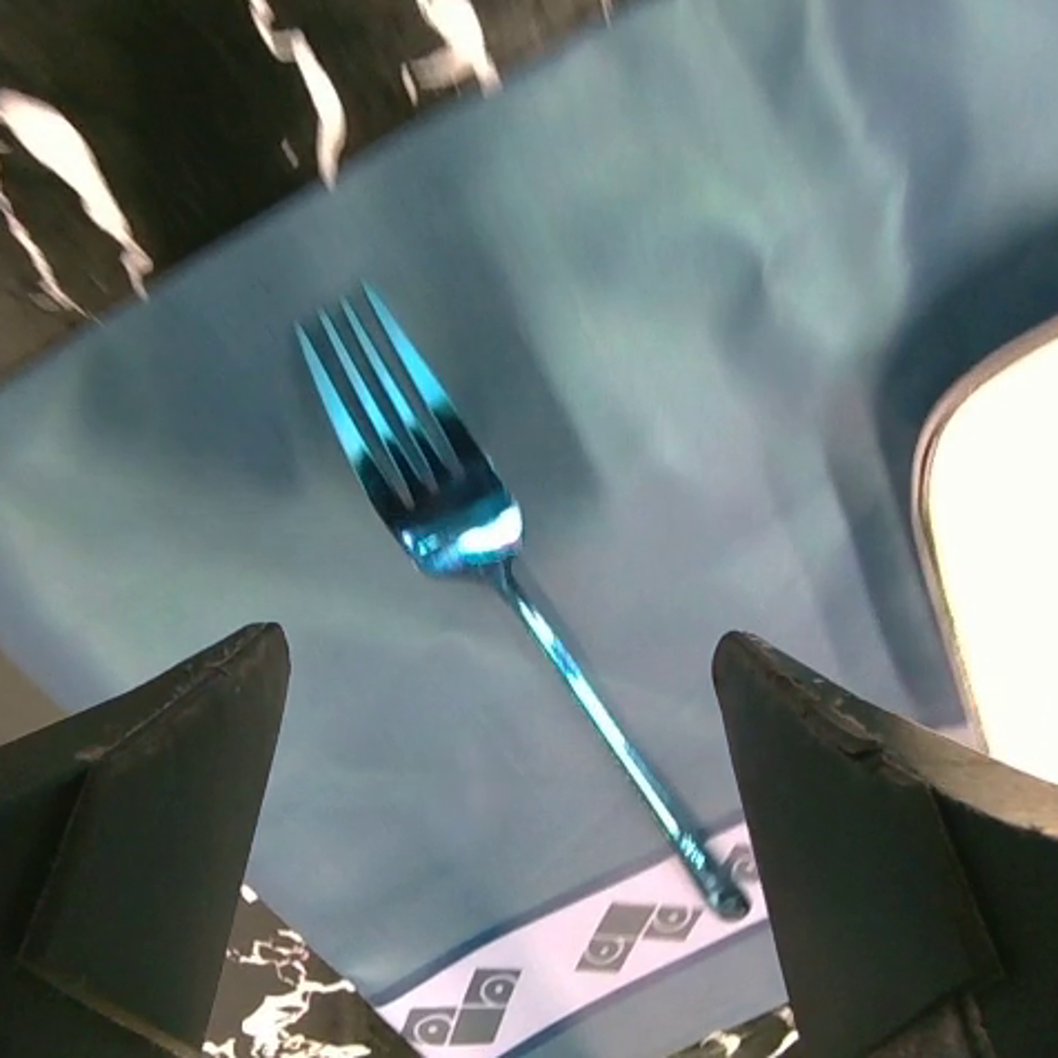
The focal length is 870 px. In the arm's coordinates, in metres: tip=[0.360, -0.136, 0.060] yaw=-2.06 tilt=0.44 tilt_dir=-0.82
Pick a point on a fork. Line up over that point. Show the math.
Fork: at (432, 487)
Where the gripper would land: (481, 578)
Offset right in the picture ~ -0.009 m
Offset up in the picture ~ 0.020 m
Picture right, in the arm's axes = (cos(yaw), sin(yaw)) = (cos(-2.06), sin(-2.06)) = (-0.470, -0.883)
Picture up, in the arm's axes = (-sin(yaw), cos(yaw)) = (0.883, -0.470)
Move = offset right * picture right + offset up * picture up = -0.009 * (-0.470, -0.883) + 0.020 * (0.883, -0.470) = (0.022, -0.001) m
New position = tip + move = (0.360, -0.136) + (0.022, -0.001) = (0.382, -0.137) m
Distance to move = sqrt(0.022**2 + (-0.001)**2) = 0.022 m
Lined up already (within 0.02 m)? 0.022 >= 0.02, so no
